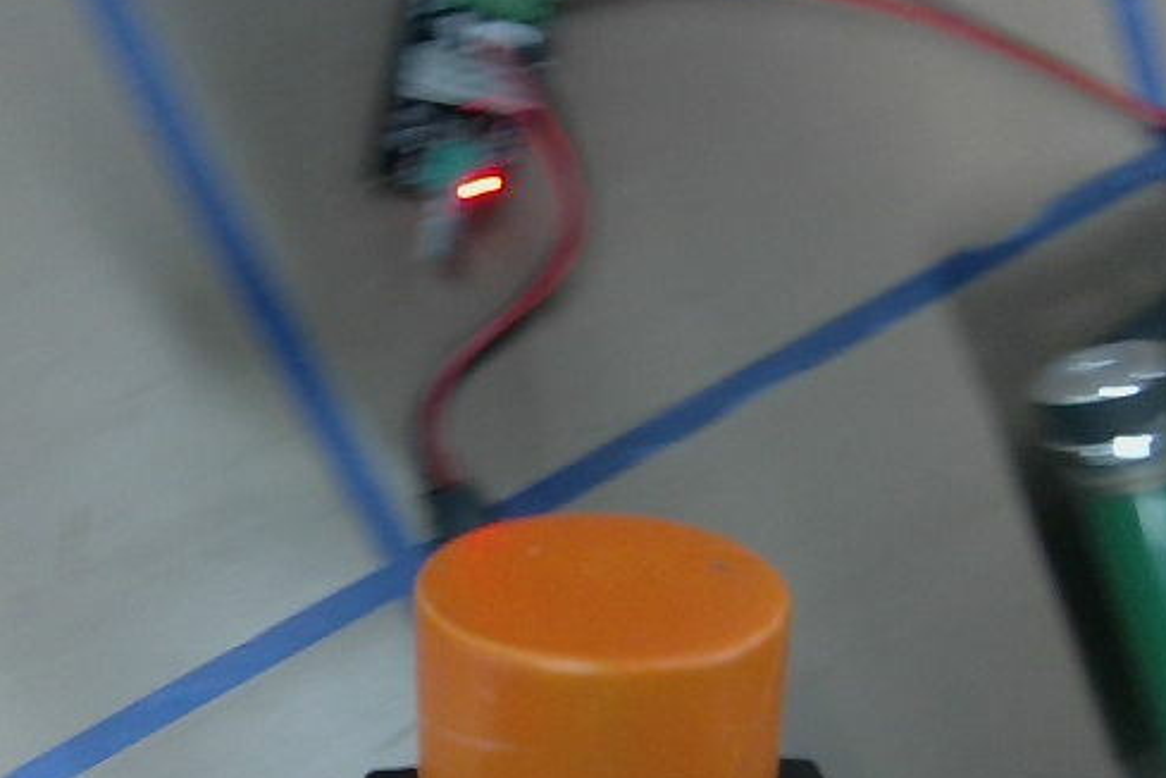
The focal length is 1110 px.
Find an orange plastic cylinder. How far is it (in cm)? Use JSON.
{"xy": [602, 652], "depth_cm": 11.7}
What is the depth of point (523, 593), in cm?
13.1
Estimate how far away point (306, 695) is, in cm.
30.5
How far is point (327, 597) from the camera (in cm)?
30.1
